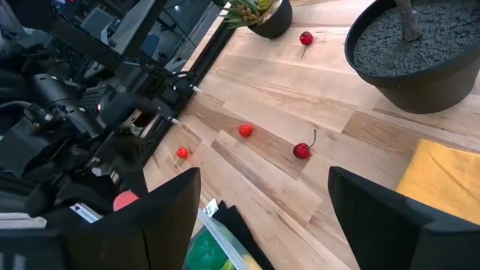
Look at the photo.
Input: Would the big pot at (424, 92) be on the left or right hand side of a person facing the camera head-on?
[1] right
[2] left
Output: [2] left
Input: If you counted objects on each side of the photo's vertical midline, which side's count, left or right, would leave out the big pot at (424, 92)?
[1] left
[2] right
Output: [1] left
